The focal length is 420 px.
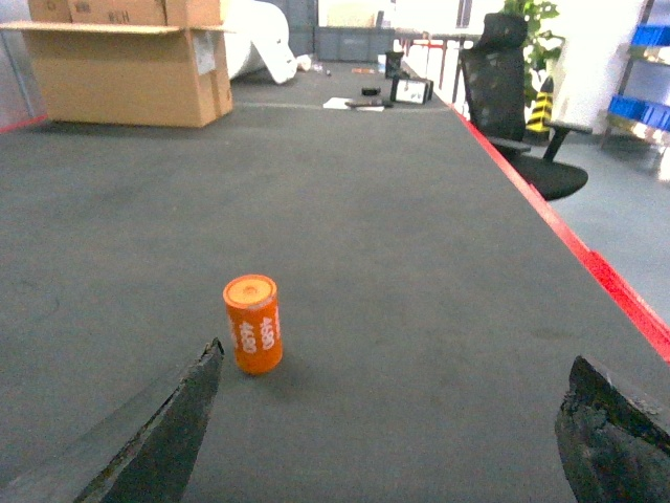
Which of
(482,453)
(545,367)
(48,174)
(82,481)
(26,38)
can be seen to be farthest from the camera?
(26,38)

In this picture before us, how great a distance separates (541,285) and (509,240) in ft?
0.412

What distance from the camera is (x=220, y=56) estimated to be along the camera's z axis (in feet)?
4.103

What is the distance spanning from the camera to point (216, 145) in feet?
3.404

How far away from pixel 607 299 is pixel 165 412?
1.824ft

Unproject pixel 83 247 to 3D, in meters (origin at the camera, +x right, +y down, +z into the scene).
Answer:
(-0.363, -0.018, 0.584)

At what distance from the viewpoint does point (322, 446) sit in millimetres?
329

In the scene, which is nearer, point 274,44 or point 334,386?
point 334,386

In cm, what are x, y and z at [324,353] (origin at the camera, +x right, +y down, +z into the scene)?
(-1.8, 9.1, 41.3)

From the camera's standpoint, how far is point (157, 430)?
7.3 cm

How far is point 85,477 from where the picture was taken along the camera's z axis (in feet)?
0.201

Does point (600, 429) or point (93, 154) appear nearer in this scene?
point (600, 429)

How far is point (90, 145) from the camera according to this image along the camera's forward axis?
1016 millimetres

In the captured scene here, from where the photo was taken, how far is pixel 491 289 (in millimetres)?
519

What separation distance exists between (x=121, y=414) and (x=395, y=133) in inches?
46.27

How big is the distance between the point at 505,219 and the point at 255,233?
0.411 metres

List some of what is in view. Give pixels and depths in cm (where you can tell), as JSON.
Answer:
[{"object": "orange cap", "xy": [253, 323], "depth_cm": 35.3}, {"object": "red border strip", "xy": [586, 262], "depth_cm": 58.4}, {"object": "black office chair", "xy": [514, 105]}]

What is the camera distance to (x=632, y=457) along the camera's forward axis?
75mm
